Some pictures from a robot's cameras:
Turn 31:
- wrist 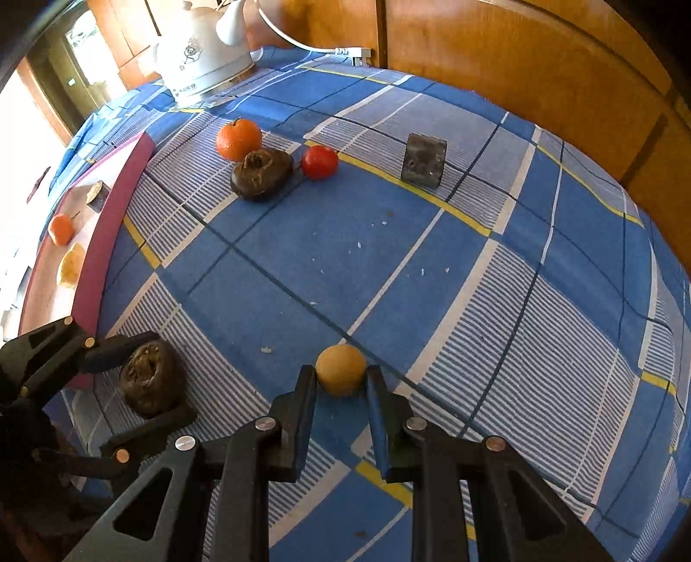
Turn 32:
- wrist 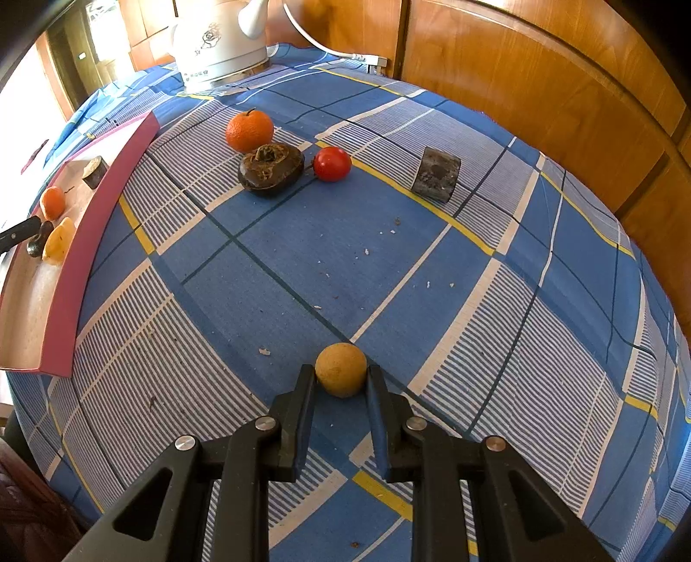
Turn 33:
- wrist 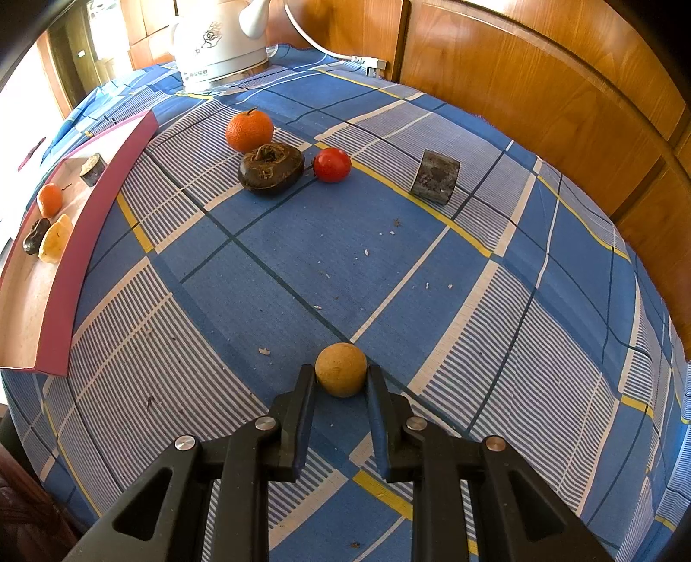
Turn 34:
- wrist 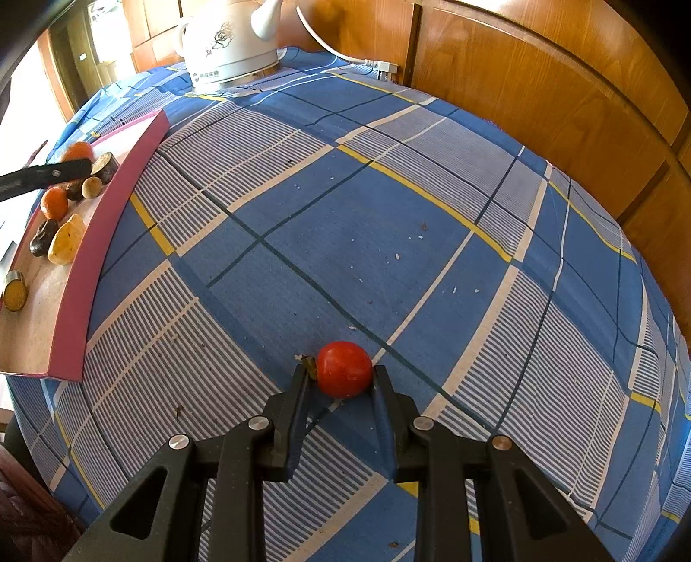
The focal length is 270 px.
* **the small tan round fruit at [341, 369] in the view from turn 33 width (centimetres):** 2.5
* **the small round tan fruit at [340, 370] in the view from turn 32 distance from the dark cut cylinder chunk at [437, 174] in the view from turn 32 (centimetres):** 13.4
